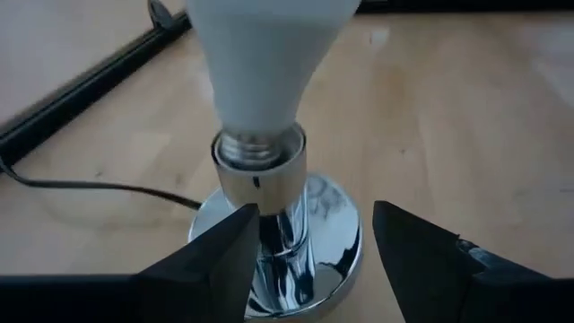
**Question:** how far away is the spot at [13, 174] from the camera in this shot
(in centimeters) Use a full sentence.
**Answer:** From where the picture was taken, the spot at [13, 174] is about 23.5 centimeters away.

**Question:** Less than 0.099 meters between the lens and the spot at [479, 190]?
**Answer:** no

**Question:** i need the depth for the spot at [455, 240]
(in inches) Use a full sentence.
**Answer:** Seen from the camera, the spot at [455, 240] lies at a depth of 2.9 inches.

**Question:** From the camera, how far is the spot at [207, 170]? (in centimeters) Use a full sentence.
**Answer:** The estimated depth of the spot at [207, 170] from the camera is 22.6 centimeters.

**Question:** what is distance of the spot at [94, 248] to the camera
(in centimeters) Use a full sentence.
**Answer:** From the viewpoint of this photo, the spot at [94, 248] is 18.2 centimeters away.

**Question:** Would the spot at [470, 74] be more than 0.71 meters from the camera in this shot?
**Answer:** no

